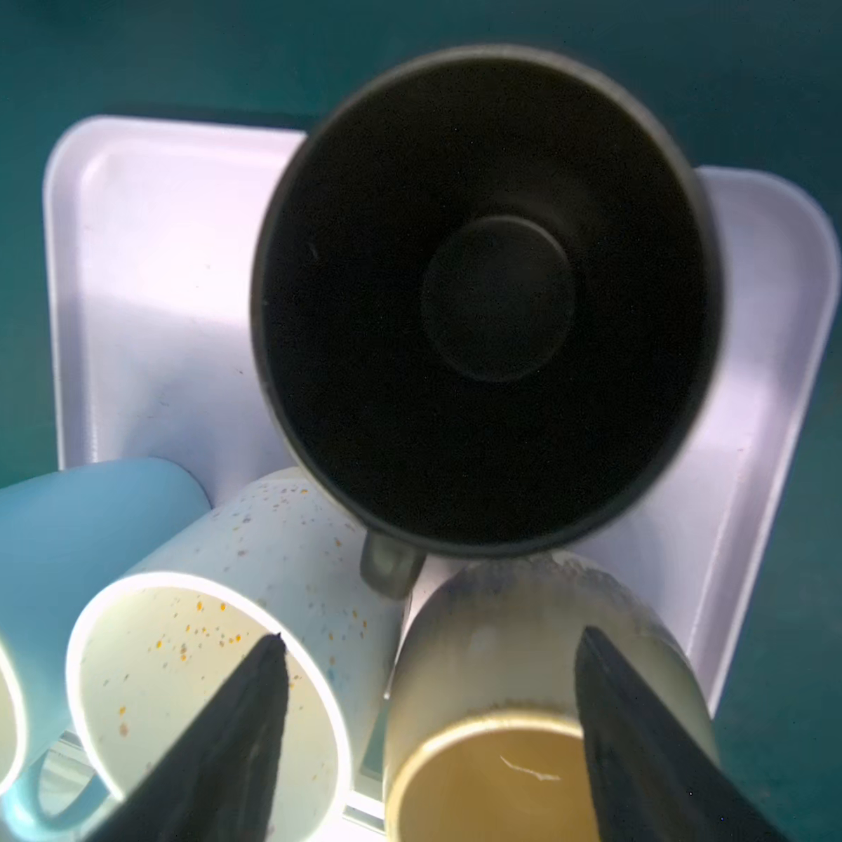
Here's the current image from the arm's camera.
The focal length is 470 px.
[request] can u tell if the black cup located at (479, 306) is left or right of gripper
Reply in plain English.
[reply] The lateral correction needed for the black cup located at (479, 306) is to the right.
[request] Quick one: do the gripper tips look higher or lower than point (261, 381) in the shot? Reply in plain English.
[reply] The gripper tips are lower in the shot.
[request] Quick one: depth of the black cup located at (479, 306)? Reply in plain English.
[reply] The depth of the black cup located at (479, 306) is 0.183 m.
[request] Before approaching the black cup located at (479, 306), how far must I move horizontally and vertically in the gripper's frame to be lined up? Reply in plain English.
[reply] Aligning the claw with the black cup located at (479, 306) in the end effector's frame takes 0.025 m right and 0.032 m up.
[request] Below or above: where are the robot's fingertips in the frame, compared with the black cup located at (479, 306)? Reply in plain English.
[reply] The robot's fingertips appear below the black cup located at (479, 306) in the frame.
